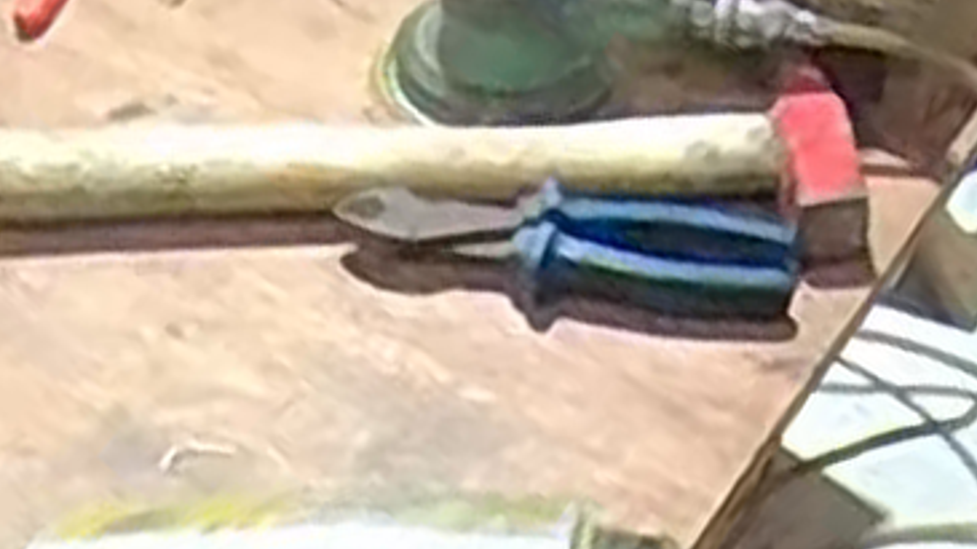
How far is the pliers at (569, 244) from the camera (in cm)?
77.4
